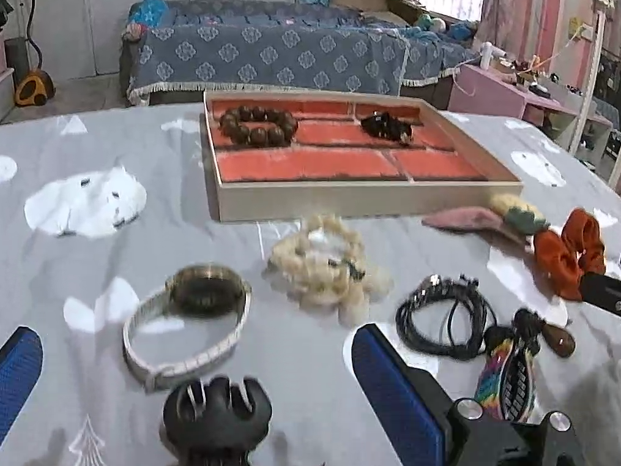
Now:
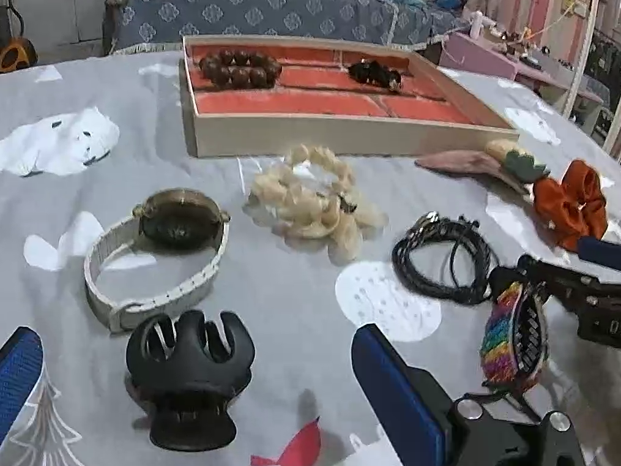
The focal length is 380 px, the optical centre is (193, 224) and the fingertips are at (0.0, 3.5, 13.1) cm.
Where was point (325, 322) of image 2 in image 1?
[333, 380]
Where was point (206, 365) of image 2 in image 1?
[231, 421]
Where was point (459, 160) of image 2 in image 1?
[463, 218]
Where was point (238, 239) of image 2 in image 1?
[258, 306]
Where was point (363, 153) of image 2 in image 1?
[373, 214]
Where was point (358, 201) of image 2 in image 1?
[367, 267]
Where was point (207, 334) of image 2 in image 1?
[232, 395]
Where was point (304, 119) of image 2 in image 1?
[319, 186]
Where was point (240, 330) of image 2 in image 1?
[260, 394]
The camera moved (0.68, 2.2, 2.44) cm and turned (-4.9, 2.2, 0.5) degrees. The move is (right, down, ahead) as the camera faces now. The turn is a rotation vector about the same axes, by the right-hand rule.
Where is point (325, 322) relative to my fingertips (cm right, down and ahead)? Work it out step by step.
In image 1: (333, 380)
Lens distortion: too large to triangulate
Depth by eye ≈ 17.1 cm
Right of the camera ≈ 6.3 cm
Down from the camera ≈ 4.7 cm
Offset = (right, down, depth) - fingertips = (6.3, 4.7, 17.1) - (0.0, 3.5, 13.1) = (6.3, 1.2, 4.0) cm
Between the fingers? no
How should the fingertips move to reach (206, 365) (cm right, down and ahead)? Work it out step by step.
In image 1: (231, 421)
Lens distortion: too large to triangulate
Depth by eye ≈ 12.2 cm
Right of the camera ≈ 0.4 cm
Down from the camera ≈ 4.8 cm
Offset = (right, down, depth) - fingertips = (0.4, 4.8, 12.2) - (0.0, 3.5, 13.1) = (0.4, 1.3, -0.9) cm
Between the fingers? maybe
